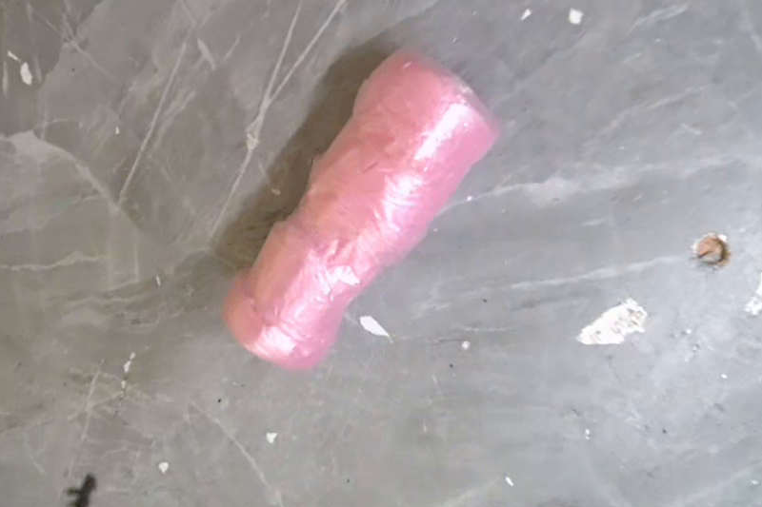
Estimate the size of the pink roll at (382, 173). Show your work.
Physical span ≈ 10.1 cm
Edges: (249, 350), (455, 77)
Apparent span = √((455 − 249)² + (350 − 77)²) = 342 px
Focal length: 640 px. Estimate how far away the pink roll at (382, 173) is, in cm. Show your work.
Depth = focal length × physical span / apparent span = 640 × 10.1 / 342 = 18.9 cm
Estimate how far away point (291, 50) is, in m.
0.22
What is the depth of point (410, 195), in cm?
19.0
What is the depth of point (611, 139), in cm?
20.5
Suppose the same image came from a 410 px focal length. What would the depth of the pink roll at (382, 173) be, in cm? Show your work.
Depth = focal length × physical span / apparent span = 410 × 10.1 / 342 = 12.1 cm
